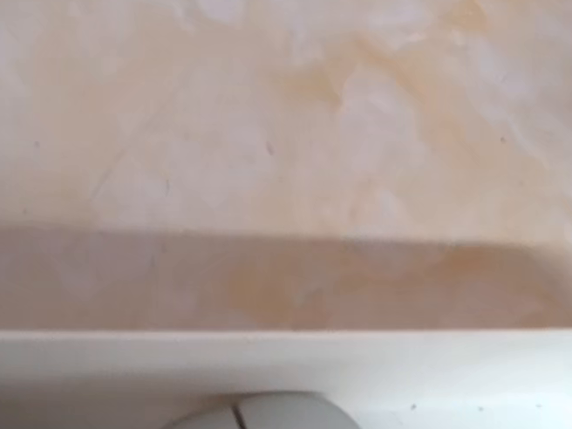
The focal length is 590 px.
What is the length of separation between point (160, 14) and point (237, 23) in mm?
20

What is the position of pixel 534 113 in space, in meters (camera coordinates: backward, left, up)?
(-0.182, -0.075, 0.027)

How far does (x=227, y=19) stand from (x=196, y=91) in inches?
0.85

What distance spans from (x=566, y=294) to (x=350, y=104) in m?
0.078

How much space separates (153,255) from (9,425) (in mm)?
45

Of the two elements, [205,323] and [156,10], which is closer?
[205,323]

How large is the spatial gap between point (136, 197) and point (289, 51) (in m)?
0.057

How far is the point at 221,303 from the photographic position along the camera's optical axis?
13.6 centimetres

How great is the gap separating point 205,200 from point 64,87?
1.58 inches

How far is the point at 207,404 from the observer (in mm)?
123

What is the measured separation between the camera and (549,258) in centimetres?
16.7

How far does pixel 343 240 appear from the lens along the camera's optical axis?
15.1 centimetres

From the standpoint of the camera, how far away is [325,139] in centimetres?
15.9

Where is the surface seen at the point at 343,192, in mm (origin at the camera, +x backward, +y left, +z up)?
(-155, -15, 4)

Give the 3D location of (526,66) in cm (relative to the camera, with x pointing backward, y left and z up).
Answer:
(-18.8, -7.3, 4.0)

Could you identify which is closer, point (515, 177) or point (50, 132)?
point (50, 132)

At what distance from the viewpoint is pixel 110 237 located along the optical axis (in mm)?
134

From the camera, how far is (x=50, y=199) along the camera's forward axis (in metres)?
0.133

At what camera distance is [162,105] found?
0.149m

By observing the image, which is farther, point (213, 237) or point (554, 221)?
point (554, 221)

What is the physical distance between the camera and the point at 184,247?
0.138 meters
